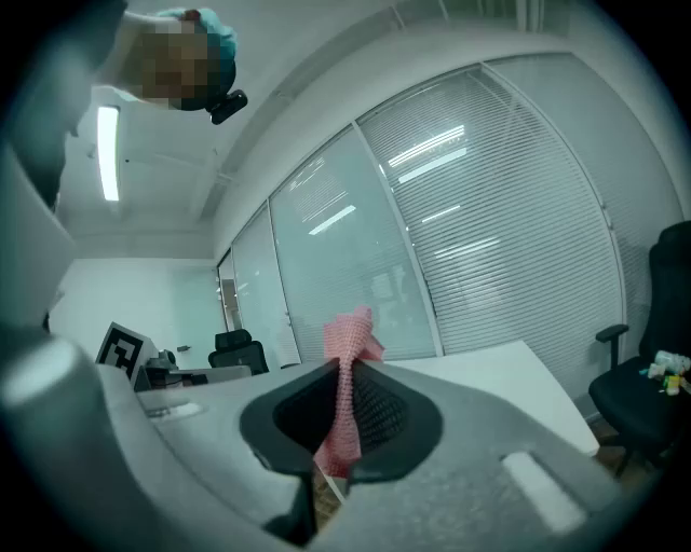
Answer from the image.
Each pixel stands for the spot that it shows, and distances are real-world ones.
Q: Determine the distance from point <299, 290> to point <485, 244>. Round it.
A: Around 126 cm.
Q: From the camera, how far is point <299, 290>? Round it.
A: About 129 cm.
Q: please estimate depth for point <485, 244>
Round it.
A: About 62 cm.
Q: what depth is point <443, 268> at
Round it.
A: Somewhere near 73 cm.
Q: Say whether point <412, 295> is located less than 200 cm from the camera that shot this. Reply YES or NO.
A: YES
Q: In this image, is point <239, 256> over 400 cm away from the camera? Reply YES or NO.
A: NO
